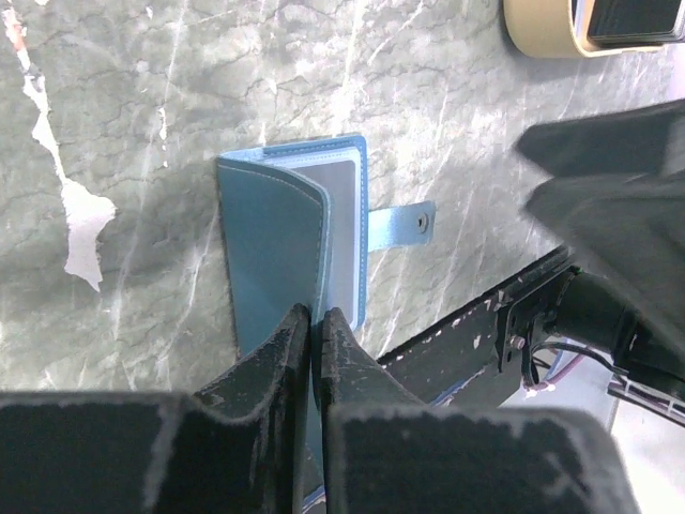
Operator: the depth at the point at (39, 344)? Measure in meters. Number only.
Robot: 0.155
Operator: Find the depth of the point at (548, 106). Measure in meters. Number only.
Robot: 0.340
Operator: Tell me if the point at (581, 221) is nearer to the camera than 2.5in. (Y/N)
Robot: N
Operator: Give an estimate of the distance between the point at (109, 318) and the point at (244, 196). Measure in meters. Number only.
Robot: 0.067
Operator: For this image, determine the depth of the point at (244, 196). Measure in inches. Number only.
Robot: 6.7
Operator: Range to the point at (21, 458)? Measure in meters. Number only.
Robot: 0.031
